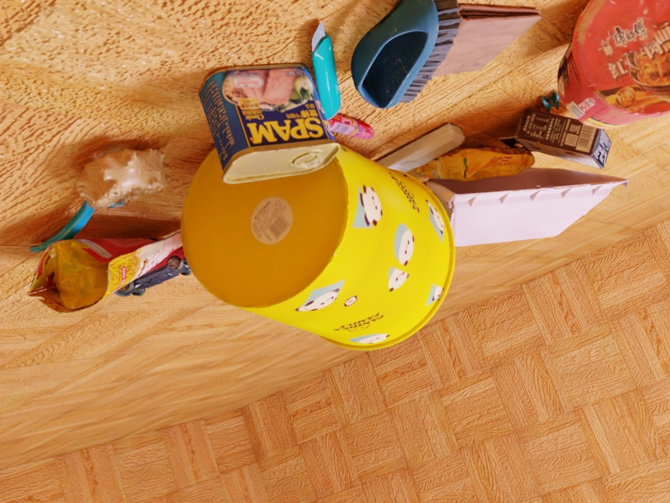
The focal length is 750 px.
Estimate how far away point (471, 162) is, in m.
0.99
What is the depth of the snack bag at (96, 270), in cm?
84.7
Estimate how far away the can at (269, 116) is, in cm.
64.6
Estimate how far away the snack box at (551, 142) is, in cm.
101.9
